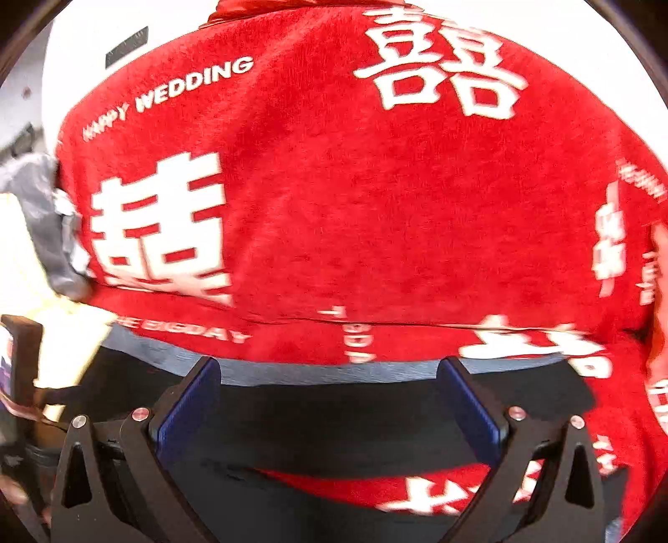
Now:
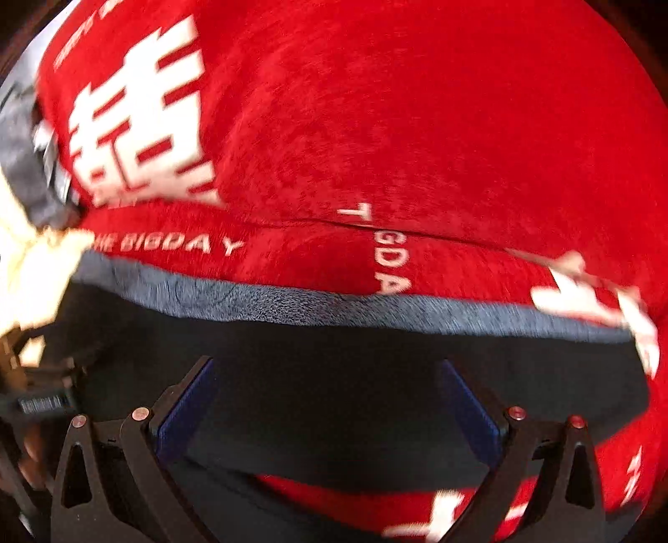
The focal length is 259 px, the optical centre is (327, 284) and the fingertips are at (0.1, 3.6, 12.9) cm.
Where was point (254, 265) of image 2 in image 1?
[260, 350]
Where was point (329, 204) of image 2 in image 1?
[313, 307]
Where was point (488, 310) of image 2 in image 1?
[425, 365]
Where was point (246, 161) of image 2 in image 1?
[256, 276]
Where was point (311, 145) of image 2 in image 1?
[304, 269]
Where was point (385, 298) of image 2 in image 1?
[355, 365]
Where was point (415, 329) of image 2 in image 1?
[378, 382]
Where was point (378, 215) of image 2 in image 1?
[347, 313]
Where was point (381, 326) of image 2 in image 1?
[355, 381]
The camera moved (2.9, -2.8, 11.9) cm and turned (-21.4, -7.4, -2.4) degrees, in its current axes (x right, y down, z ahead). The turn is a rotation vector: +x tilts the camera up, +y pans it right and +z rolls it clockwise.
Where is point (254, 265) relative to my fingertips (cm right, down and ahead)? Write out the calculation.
Match in image 1: (260, 350)
Lens distortion: small
With the camera's turn undone = (260, 350) rotated by (21.4, 7.4, 2.4) degrees = (296, 249)
Parallax in x = 296 - 254 = 42 px
Pixels from centre = 296 - 327 = -31 px
Depth = (focal length × move right - pixels from centre × move ahead) / parallax = (259 × 2.9 - (-31) × 11.9) / 42 = (751.1 - (-368.9)) / 42 = 1120 / 42 = 26.7 cm
Right of the camera ≈ -7.7 cm
Down from the camera ≈ -2.1 cm
Offset = (right, down, depth) - fingertips = (-7.7, -2.1, 26.7) - (0.1, 3.6, 12.9) = (-7.8, -5.7, 13.8) cm
Is that point where the fingertips would close? no
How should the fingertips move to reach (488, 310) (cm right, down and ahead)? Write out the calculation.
Match in image 1: (425, 365)
Lens distortion: too large to triangulate
Depth ≈ 18.7 cm
Right of the camera ≈ 13.6 cm
Down from the camera ≈ 2.2 cm
Offset = (right, down, depth) - fingertips = (13.6, 2.2, 18.7) - (0.1, 3.6, 12.9) = (13.5, -1.4, 5.8) cm
Is that point where the fingertips would close? no
